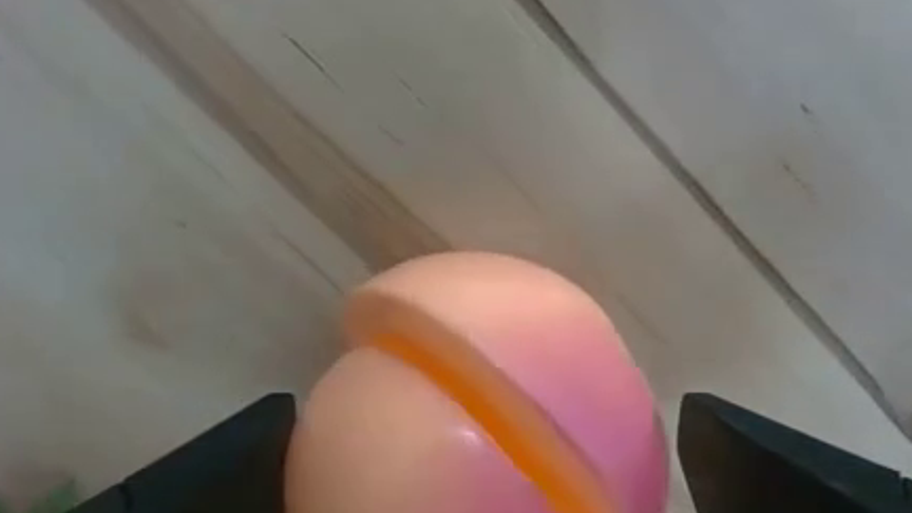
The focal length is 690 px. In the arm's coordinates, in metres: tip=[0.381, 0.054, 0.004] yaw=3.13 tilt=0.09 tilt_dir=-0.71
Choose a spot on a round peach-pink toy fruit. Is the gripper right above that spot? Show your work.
Round peach-pink toy fruit: at (478, 465)
Spot straight below the gripper: (510, 422)
Gap right in the picture ≈ -0.004 m
Gap up in the picture ≈ 0.005 m, ignoring height (the point only appears below the landing spot because of the viewpoint)
Picture right, in the arm's axes = (cos(yaw), sin(yaw)) = (cos(3.13), sin(3.13)) = (-1.000, 0.012)
Picture up, in the arm's axes = (-sin(yaw), cos(yaw)) = (-0.012, -1.000)
Move = gap right * picture right + gap up * picture up = -0.004 * (-1.000, 0.012) + 0.005 * (-0.012, -1.000) = (0.004, -0.005) m
Target = tip + move = (0.381, 0.054) + (0.004, -0.005) = (0.385, 0.049) m
Length of the move = sqrt(0.004^2 + (-0.005)^2) = 0.006 m
Lined up (within 0.02 m)? 0.006 < 0.02, so yes
